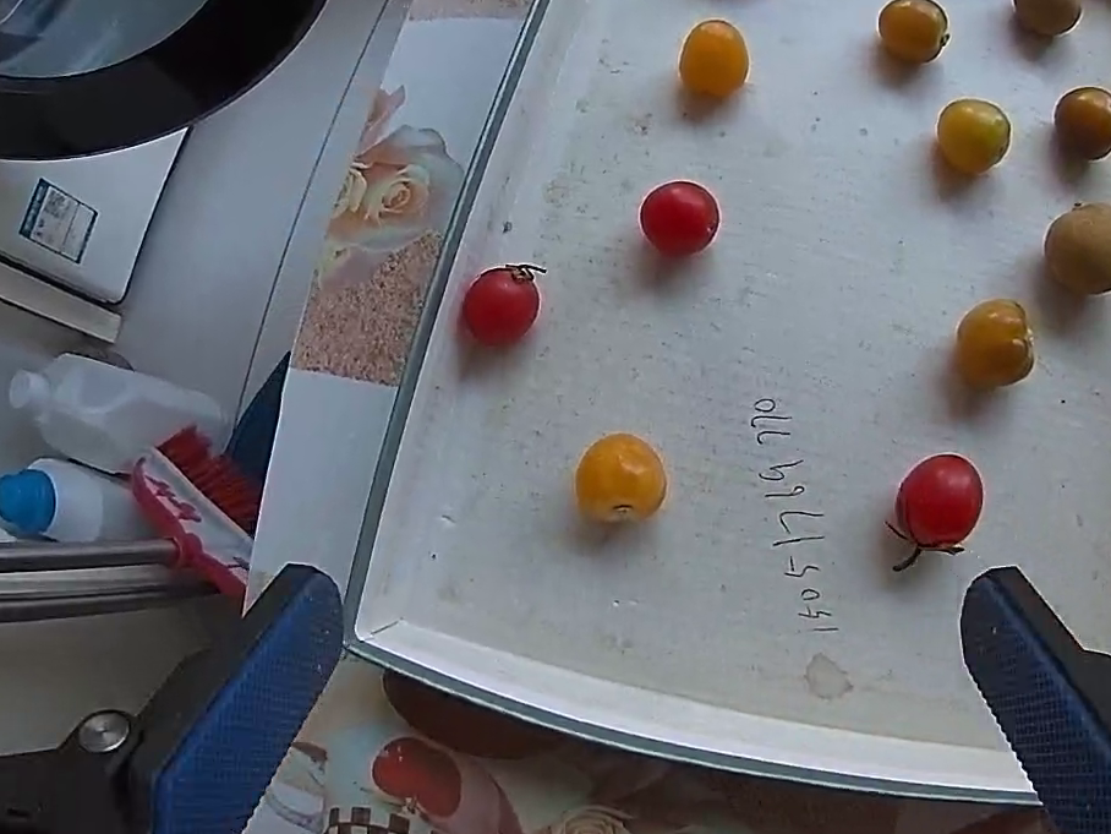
The white shallow tray at pixel (644, 701) is the goal: which vertical direction on screen gets the yellow tomato at pixel (619, 475) there?
(A) up (B) down
Answer:
(B)
Consider the stemmed red tomato at pixel (937, 499). Is the yellow tomato at pixel (619, 475) to its right or its left in the image?
(A) right (B) left
Answer:
(B)
From the camera's view, does the white shallow tray at pixel (644, 701) sit to the right or to the left of the stemmed red tomato at pixel (937, 499)?
(A) left (B) right
Answer:
(A)
